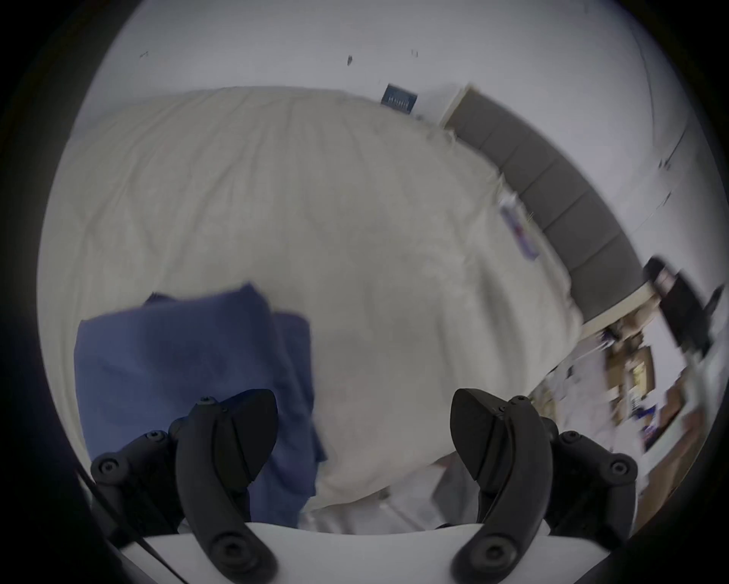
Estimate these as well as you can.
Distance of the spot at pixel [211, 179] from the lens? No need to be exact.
21 cm
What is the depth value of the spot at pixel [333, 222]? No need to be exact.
26 cm
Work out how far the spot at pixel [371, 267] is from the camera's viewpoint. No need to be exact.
25 cm
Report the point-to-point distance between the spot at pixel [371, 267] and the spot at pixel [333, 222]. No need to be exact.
8 cm
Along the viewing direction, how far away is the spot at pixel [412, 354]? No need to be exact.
22 cm
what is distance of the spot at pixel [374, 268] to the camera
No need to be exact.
25 cm
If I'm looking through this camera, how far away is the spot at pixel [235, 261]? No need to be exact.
19 cm
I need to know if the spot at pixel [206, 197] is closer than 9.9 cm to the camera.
No
